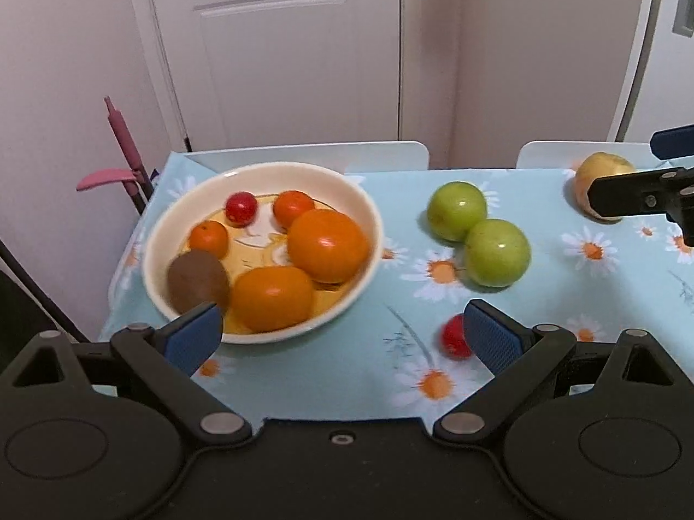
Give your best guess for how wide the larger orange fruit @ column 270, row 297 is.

56 millimetres.

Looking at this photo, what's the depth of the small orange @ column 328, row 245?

295 millimetres.

